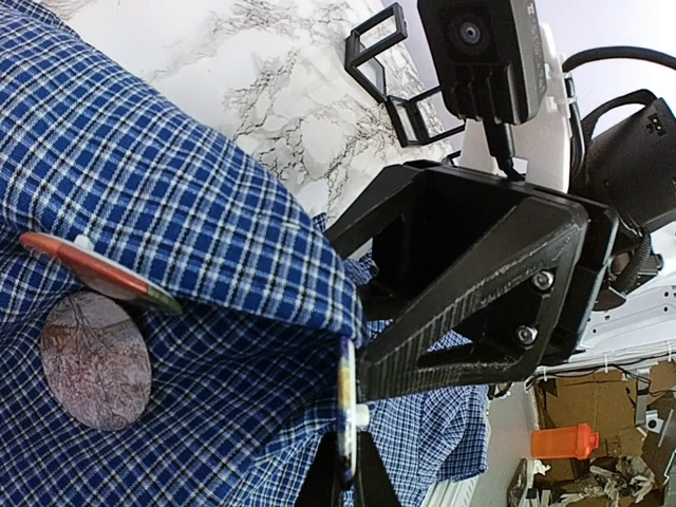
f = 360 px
The 3D distance between the point at (524, 169) and the point at (242, 147) comes to 169 mm.
From the camera's viewpoint, the farther of the point at (524, 169) and the point at (242, 147) is the point at (242, 147).
The point at (166, 470) and the point at (586, 221) sit about 153 mm from each other.
The range from the camera to the point at (166, 470) is 90 mm.
The point at (418, 44) is farther from the camera than the point at (586, 221) by 477 mm.
The segment joining the point at (228, 415) and the point at (418, 44) has a length of 670 mm.
Of the two, the point at (228, 415) and the point at (377, 220), the one nearest the camera is the point at (228, 415).
